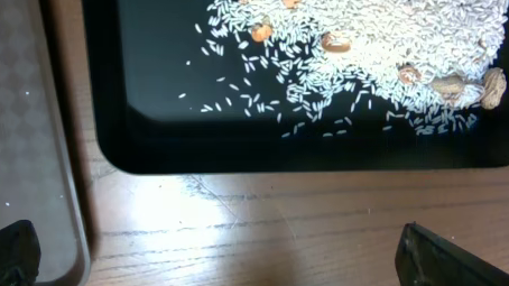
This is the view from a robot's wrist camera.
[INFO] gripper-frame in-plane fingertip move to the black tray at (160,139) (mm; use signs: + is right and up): -38, -49
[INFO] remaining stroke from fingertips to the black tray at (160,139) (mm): 161
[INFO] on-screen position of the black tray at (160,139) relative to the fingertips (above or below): above
